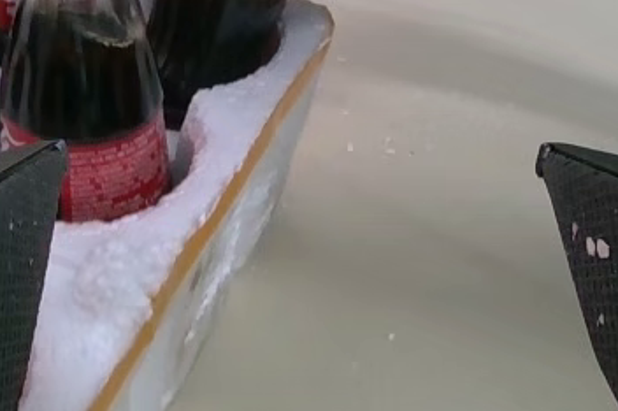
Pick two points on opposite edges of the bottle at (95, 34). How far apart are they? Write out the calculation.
Actual size ≈ 3.7 cm
Edges: (10, 43), (144, 30)
Apparent size = √((144 − 10)² + (43 − 30)²) = 135 px
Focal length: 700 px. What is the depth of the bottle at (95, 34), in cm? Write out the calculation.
Depth = focal length × actual size ÷ apparent size = 700 × 3.7 ÷ 135 = 19.2 cm
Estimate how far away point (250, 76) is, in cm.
25.0
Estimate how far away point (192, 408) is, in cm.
25.1
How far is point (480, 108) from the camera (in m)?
0.414
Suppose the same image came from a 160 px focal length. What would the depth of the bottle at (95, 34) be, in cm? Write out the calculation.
Depth = focal length × actual size ÷ apparent size = 160 × 3.7 ÷ 135 = 4.4 cm
